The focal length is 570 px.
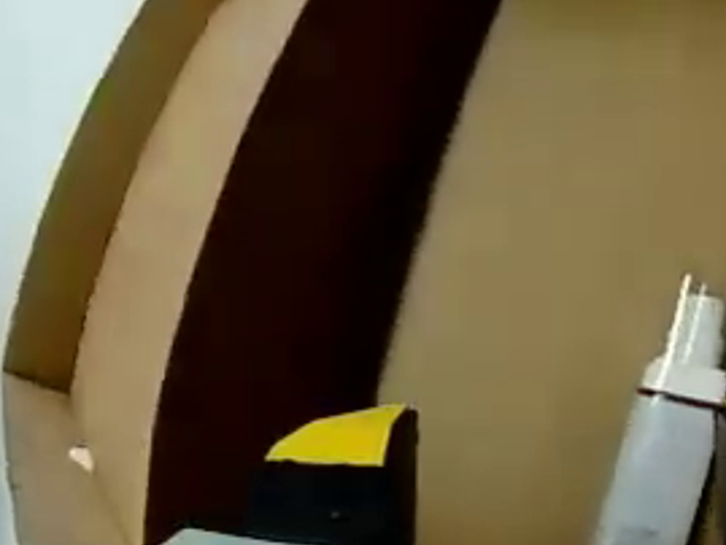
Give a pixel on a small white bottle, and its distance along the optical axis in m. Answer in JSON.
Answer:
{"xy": [657, 476], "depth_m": 0.150}

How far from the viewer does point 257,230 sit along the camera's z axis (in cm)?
17.6

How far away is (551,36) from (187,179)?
0.532 feet

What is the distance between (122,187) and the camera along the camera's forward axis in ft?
0.93

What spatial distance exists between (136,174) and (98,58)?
152 mm

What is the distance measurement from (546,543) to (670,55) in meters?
0.20

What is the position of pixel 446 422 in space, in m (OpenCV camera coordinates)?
(0.028, 0.056, 0.209)

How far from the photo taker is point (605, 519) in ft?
0.52

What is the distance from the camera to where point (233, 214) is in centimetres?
16.7

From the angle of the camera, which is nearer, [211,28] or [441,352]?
[441,352]

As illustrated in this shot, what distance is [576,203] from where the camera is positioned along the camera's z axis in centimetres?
20.3

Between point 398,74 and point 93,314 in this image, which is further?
point 93,314

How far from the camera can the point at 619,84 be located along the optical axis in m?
0.20

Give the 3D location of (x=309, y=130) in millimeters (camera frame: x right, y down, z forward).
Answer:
(-19, -45, 184)

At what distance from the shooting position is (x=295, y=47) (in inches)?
6.62

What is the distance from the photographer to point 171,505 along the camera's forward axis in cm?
16.1

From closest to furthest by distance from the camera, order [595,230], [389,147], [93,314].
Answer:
[595,230], [389,147], [93,314]

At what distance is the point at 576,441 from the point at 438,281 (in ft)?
0.26
